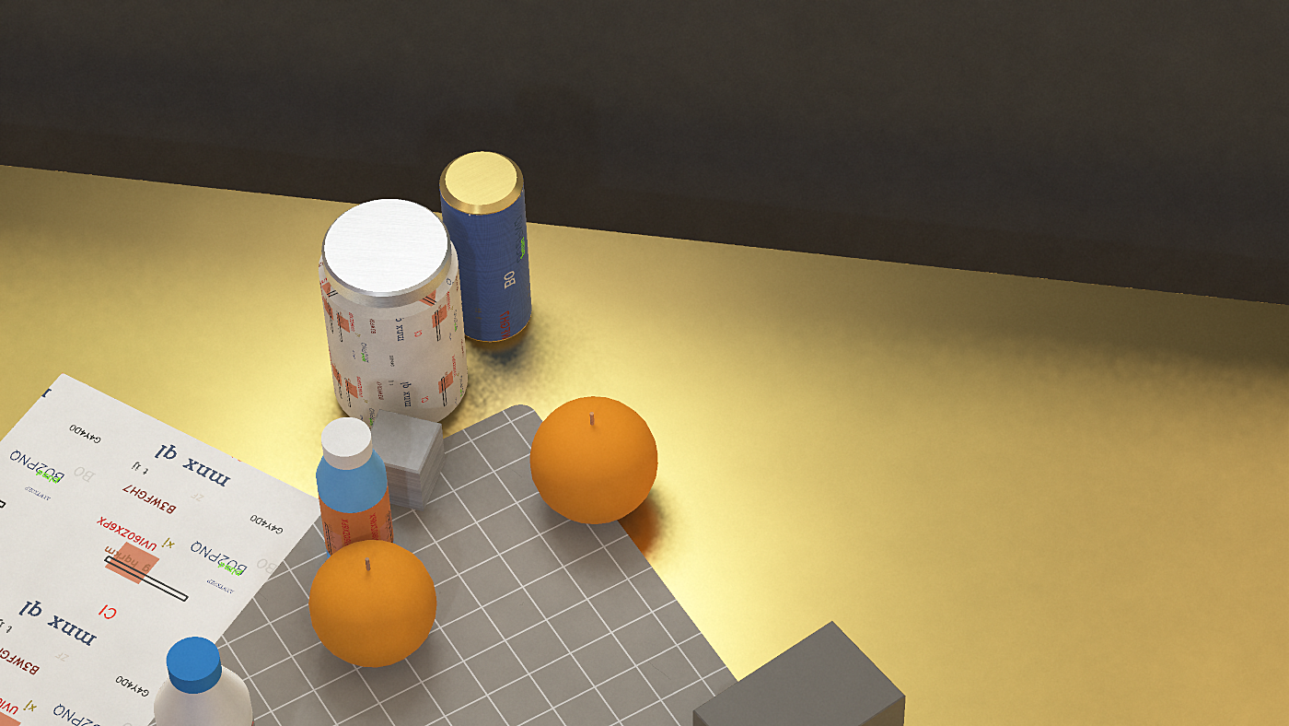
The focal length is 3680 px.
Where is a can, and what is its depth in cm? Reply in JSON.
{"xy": [488, 242], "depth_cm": 232.4}
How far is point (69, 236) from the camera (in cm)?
247.0
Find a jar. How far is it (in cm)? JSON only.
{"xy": [393, 311], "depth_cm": 226.5}
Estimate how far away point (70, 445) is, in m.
2.357
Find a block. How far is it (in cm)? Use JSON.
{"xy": [409, 456], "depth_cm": 229.4}
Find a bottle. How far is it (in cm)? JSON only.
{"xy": [352, 486], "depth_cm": 221.7}
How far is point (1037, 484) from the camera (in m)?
2.325
